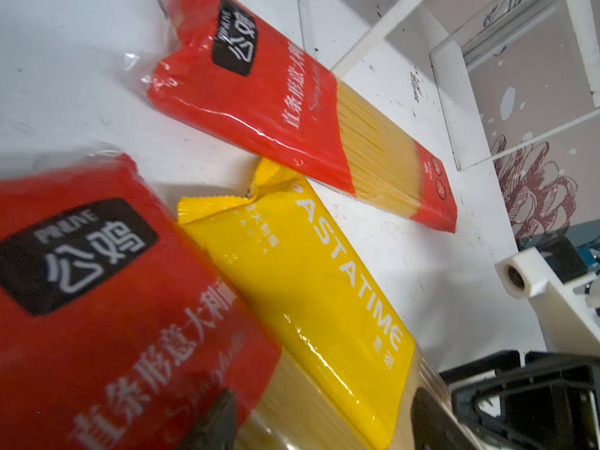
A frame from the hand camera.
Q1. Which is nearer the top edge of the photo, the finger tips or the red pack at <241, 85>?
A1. the red pack at <241, 85>

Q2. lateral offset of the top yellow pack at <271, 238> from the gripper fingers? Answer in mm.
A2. left by 23

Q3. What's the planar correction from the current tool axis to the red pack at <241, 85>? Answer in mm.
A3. left by 39, up by 91

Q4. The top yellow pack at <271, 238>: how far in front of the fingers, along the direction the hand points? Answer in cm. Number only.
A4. 6.7

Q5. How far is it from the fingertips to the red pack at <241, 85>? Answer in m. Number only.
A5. 0.143

